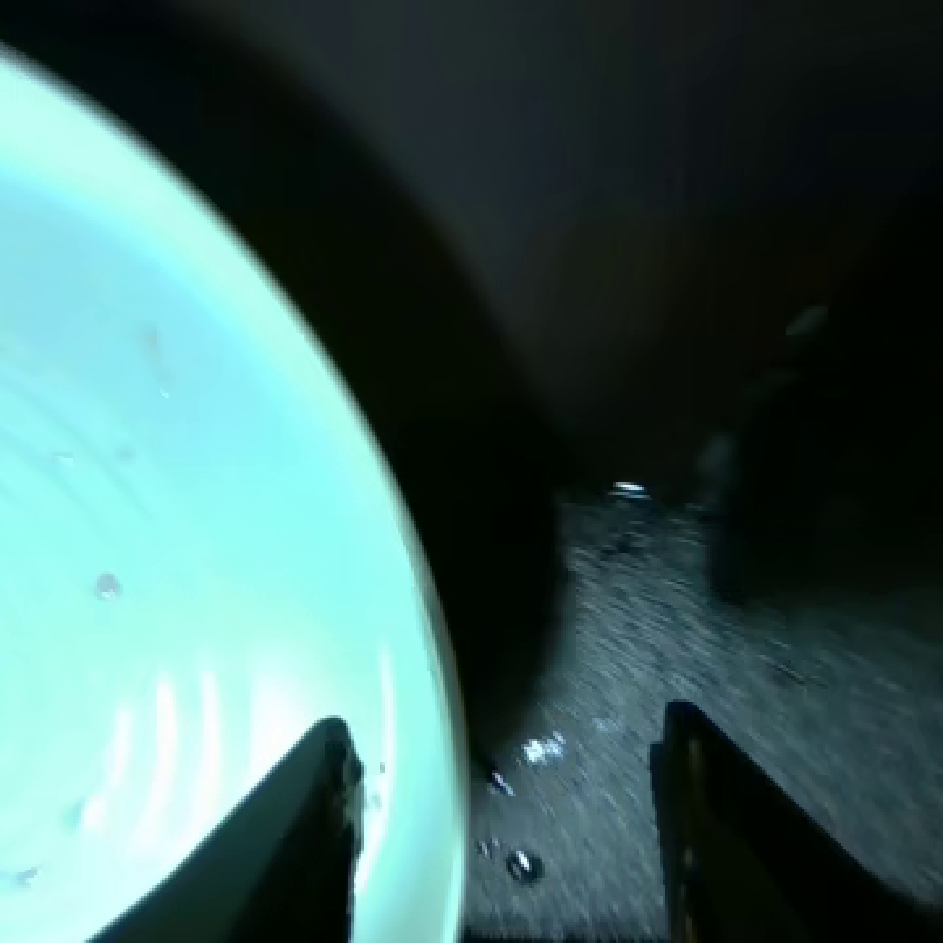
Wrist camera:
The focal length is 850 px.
In this image, is the tray at (912, 653) less than 4 centimeters from the tips of the fingers? Return a boolean. Answer: false
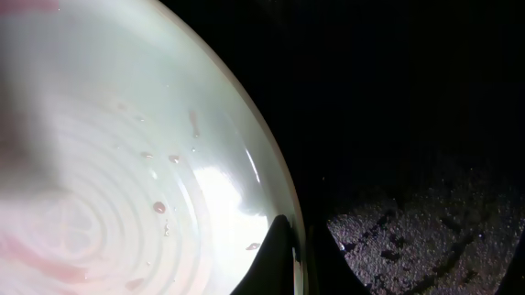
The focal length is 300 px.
In this image, is the plate at (120, 148) less than 3 centimeters from the tips of the fingers? Return a boolean. Answer: false
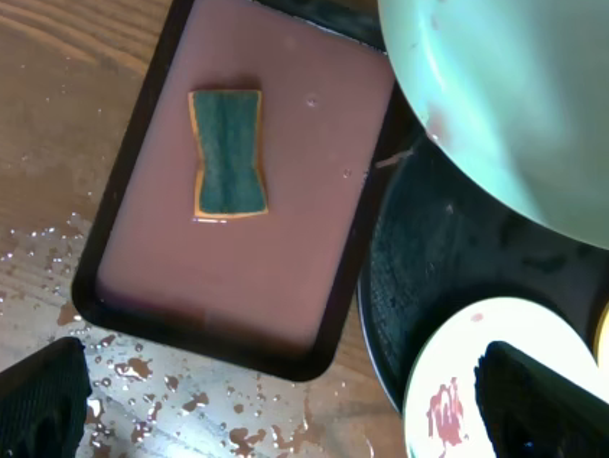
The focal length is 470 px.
In this image, is the sponge less than 40 centimeters from the tips of the fingers? Return a boolean. Answer: true
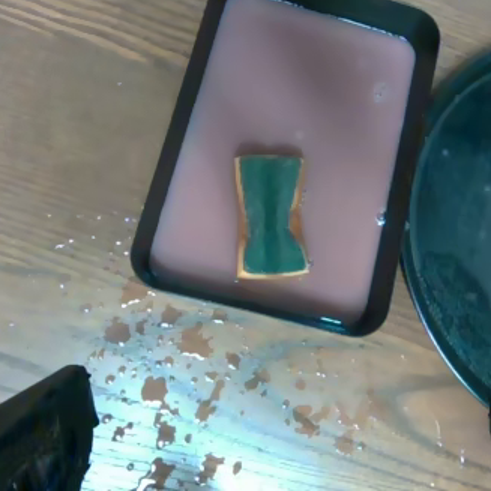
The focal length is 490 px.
In this image, is the tray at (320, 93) less than 20 centimeters from the tips of the fingers? Return a boolean. Answer: false
